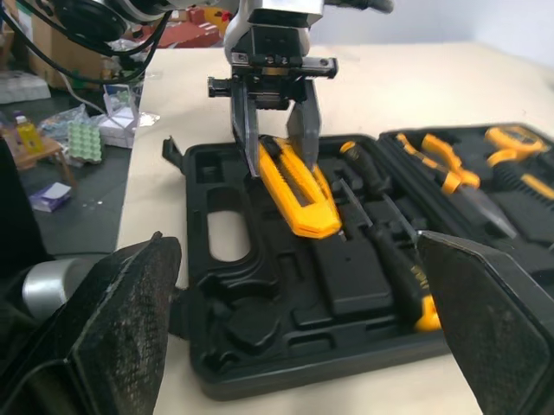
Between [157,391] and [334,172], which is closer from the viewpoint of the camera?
[157,391]

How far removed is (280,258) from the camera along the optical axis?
227mm

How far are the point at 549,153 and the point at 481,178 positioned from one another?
0.106 metres

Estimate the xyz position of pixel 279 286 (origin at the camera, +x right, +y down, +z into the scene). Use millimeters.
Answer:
(2, 47, 205)

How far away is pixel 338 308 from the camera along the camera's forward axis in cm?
18.8

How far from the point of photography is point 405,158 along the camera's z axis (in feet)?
1.028

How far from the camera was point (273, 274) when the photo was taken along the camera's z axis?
207mm

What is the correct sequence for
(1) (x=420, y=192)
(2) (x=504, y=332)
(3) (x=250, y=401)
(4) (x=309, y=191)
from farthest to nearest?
(1) (x=420, y=192) → (4) (x=309, y=191) → (3) (x=250, y=401) → (2) (x=504, y=332)

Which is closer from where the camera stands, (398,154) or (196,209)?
(196,209)

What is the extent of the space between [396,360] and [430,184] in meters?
0.158

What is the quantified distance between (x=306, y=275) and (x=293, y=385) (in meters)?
0.067

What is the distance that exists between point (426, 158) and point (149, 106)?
339 mm

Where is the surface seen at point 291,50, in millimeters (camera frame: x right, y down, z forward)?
(10, -107, 227)

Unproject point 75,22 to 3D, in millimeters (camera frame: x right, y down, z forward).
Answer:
(-174, -163, 292)

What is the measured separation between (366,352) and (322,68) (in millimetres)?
181

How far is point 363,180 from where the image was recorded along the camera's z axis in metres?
0.294

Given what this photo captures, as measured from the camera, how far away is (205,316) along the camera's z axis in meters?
0.186

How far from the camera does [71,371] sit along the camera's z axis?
52mm

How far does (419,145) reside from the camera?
36.3 cm

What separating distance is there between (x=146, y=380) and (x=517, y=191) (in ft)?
1.054

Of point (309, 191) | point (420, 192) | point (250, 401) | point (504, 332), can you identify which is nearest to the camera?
point (504, 332)

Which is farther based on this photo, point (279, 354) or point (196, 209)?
point (196, 209)

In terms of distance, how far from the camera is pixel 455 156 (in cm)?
33.2
